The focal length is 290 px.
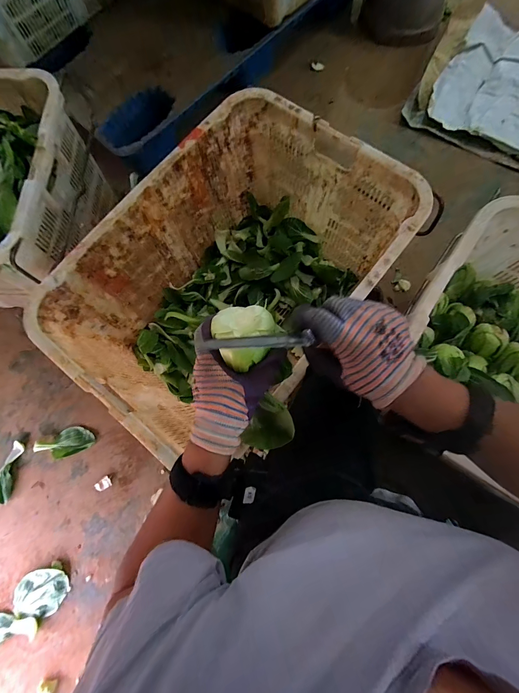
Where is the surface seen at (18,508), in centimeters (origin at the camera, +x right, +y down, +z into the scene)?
(-64.4, 43.3, 78.3)

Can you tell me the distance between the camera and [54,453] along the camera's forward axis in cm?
80.8

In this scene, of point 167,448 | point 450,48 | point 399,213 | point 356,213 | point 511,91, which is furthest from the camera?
point 450,48

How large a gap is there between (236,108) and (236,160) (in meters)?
0.10

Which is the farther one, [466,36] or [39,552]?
[466,36]

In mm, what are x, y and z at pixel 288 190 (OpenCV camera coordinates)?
(78, -417, 782)

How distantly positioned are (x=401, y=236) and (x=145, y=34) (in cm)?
120.0

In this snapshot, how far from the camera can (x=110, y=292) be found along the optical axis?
0.65 m

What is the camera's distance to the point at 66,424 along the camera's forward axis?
0.83 m

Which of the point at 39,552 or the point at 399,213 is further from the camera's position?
the point at 39,552

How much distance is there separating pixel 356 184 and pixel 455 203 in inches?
20.55

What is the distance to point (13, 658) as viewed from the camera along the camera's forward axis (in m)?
0.71

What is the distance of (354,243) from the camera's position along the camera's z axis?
77.7 centimetres

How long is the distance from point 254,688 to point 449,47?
1640mm

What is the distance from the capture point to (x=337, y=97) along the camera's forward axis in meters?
1.03

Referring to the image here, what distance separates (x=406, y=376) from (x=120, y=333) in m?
0.69

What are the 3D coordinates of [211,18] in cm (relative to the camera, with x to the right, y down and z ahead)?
(-16.6, -113.2, 101.1)

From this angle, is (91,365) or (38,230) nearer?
(91,365)

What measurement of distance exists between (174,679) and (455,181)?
1217mm

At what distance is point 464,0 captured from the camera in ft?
3.20

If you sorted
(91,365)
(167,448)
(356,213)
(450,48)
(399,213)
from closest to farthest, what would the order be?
(167,448) → (91,365) → (399,213) → (356,213) → (450,48)

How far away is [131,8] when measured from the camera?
957 millimetres

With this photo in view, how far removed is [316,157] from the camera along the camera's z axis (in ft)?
2.11
